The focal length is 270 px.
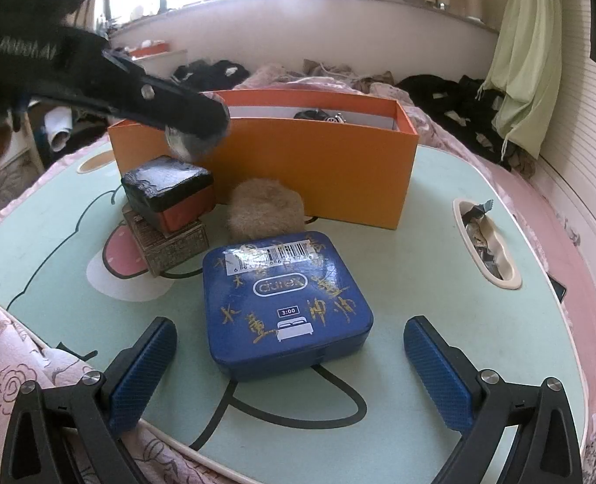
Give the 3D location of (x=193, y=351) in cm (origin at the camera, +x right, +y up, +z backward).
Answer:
(-4.6, -4.8, -10.6)

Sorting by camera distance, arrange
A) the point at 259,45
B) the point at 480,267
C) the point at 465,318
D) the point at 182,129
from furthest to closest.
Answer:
the point at 259,45, the point at 480,267, the point at 465,318, the point at 182,129

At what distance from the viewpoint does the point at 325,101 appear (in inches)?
9.66

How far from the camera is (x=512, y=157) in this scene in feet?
2.447

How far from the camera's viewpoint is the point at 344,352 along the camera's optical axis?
0.102 meters

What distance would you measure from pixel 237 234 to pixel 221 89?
1350mm

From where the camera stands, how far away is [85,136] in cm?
119.0

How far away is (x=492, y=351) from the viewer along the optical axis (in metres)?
0.101

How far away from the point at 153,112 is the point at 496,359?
18.7 cm

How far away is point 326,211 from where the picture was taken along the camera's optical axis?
17.5cm

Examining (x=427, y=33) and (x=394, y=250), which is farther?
(x=427, y=33)

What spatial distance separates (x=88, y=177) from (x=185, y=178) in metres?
0.244

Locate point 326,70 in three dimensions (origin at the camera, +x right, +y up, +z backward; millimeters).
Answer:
(146, 838, -1118)

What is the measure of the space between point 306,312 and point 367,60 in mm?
1407

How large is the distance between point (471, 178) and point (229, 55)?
58.83 inches

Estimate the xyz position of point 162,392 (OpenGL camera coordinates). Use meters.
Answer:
(-0.056, -0.063, -0.088)

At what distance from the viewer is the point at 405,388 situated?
0.306 feet

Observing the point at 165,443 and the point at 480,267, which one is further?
the point at 480,267

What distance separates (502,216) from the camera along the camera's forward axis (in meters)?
0.196

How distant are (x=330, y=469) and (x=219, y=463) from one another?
0.131 ft

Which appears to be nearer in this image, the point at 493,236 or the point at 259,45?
the point at 493,236

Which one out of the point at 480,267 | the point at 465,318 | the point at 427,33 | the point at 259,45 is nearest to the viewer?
the point at 465,318

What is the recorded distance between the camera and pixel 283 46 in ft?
3.744
